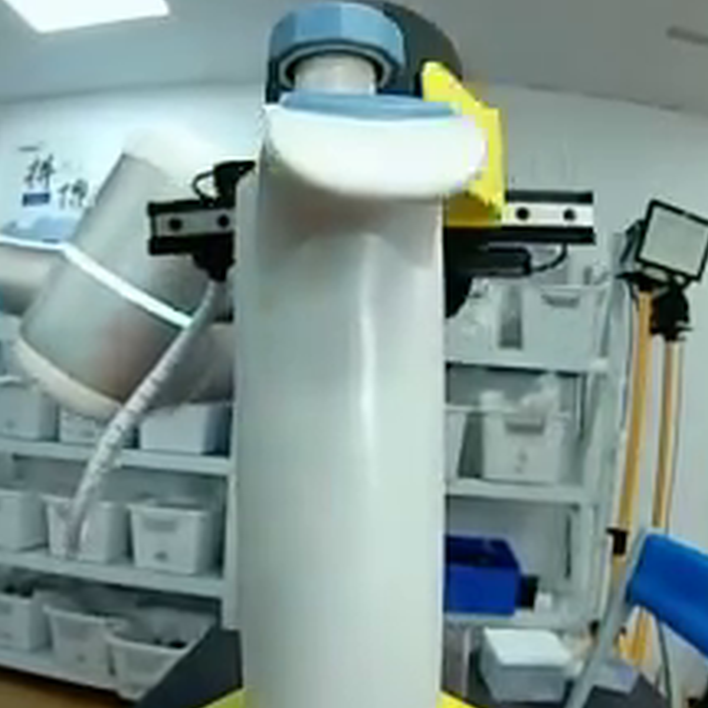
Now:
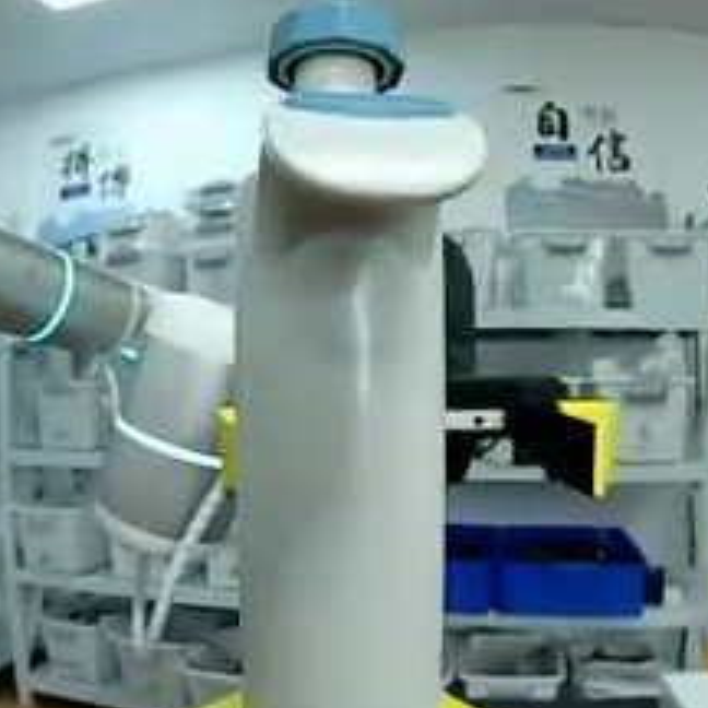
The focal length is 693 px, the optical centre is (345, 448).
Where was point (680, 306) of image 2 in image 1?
[565, 350]
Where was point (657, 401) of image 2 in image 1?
[535, 431]
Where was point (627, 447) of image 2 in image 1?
[507, 468]
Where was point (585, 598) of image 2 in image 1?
[467, 597]
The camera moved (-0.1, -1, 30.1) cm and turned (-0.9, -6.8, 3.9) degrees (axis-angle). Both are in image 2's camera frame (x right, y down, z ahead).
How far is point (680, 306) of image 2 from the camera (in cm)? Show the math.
Match in image 1: (565, 350)
Lens distortion: too large to triangulate
Depth by eye ≈ 175.3 cm
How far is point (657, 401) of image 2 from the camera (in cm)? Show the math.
Match in image 1: (535, 431)
Lens distortion: too large to triangulate
Depth by eye ≈ 169.6 cm
